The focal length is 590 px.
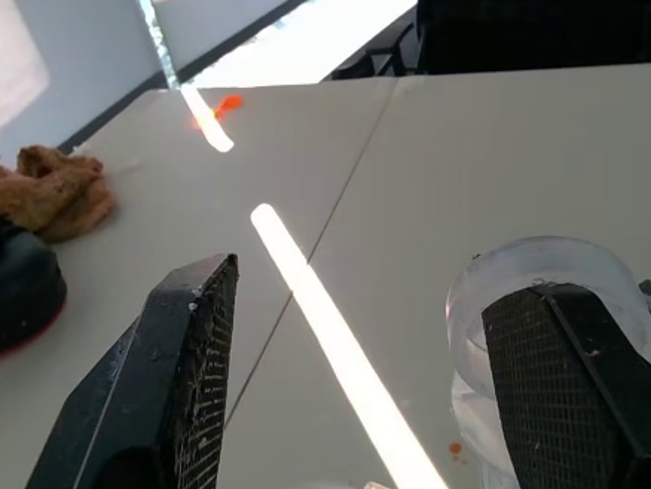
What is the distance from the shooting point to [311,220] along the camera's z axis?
52.9 cm

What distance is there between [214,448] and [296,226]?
45.0cm

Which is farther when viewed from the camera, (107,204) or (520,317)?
(107,204)

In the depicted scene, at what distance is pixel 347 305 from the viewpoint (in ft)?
1.42

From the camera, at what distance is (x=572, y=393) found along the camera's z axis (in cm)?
7.3

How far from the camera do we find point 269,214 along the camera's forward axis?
1.806ft

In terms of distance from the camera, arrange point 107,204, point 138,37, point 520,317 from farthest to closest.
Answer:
point 138,37
point 107,204
point 520,317

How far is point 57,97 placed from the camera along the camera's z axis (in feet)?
3.05

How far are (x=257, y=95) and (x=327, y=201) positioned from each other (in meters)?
0.31

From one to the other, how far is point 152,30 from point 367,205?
30.96 inches

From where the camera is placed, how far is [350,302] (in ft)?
1.43

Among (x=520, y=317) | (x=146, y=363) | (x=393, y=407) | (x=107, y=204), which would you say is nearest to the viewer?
(x=146, y=363)

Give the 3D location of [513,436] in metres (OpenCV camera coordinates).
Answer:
(0.030, 0.030, 0.095)

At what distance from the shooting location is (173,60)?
1173 mm

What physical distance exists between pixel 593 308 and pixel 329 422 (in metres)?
0.29

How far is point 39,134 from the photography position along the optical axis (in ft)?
2.96

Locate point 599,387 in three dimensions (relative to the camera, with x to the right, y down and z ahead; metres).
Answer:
(0.031, 0.016, 0.068)

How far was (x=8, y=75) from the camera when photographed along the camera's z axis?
2.774ft

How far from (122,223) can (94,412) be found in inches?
21.85

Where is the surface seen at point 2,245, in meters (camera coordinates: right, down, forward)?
(-0.270, 0.001, 0.479)

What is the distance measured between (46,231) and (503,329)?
1.852 feet

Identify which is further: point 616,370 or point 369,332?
point 369,332

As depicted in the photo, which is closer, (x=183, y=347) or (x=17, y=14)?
(x=183, y=347)
